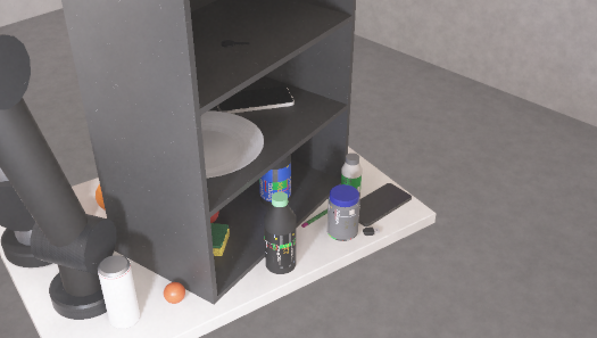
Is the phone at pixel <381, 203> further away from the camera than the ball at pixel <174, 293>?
Yes
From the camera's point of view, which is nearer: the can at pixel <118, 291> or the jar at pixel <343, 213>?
The can
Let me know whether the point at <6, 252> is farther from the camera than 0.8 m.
Yes
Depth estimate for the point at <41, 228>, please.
1.13 m
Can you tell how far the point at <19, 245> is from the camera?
1.35 m
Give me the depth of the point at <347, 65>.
1.40 m
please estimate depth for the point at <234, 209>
1.47 m
